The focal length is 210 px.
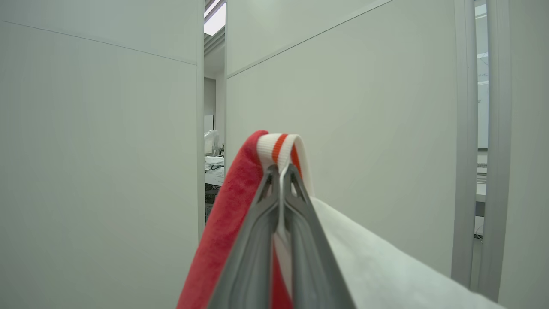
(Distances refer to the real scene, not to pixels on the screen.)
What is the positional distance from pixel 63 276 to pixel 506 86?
1241mm

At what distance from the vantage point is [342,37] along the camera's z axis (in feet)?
2.097

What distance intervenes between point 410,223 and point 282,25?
77.2cm

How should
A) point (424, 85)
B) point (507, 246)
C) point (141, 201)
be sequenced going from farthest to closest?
1. point (141, 201)
2. point (424, 85)
3. point (507, 246)

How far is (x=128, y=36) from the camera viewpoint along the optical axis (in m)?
0.692

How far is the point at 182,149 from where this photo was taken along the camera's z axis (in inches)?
32.90

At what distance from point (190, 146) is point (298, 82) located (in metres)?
0.493

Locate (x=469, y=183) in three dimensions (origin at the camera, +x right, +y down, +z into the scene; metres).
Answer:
(0.413, 0.062, 0.432)

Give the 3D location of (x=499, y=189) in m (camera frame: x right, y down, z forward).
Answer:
(0.448, 0.071, 0.399)

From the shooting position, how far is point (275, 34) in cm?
81.7

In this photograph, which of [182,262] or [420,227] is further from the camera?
[182,262]

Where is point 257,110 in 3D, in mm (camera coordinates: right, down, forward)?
(-72, -188, 932)

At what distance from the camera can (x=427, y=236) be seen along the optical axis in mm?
486

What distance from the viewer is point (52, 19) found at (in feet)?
1.792

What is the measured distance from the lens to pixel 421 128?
502 millimetres

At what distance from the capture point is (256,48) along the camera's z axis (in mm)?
905

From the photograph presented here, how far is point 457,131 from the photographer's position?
43.9 cm

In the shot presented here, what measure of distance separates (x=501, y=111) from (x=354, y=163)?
0.329 m

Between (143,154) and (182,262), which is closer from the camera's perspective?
(143,154)

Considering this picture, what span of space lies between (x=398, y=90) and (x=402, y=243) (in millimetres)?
389

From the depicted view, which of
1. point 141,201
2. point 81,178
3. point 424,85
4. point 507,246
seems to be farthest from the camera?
point 141,201

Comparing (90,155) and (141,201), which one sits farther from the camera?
(141,201)

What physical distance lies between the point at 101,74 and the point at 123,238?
55.9 centimetres
